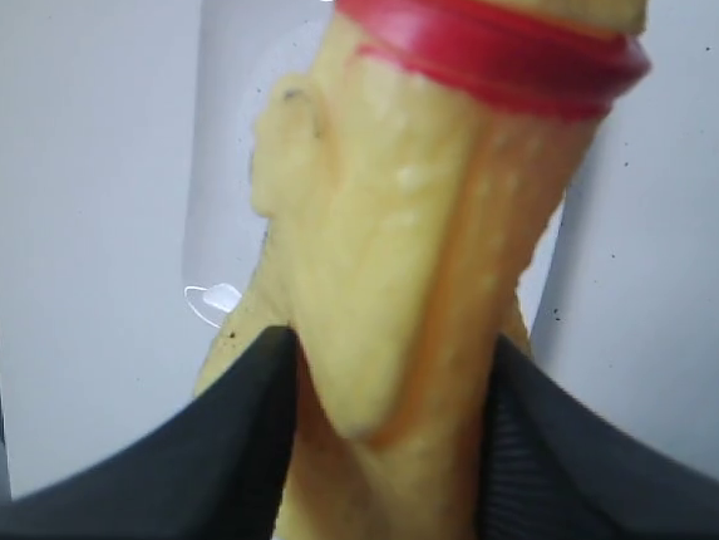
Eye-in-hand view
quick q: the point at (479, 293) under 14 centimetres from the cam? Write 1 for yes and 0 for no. 1
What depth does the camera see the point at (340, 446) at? roughly 10.9 centimetres
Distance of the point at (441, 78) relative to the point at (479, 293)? roughly 3.2 centimetres
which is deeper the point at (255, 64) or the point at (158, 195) the point at (158, 195)
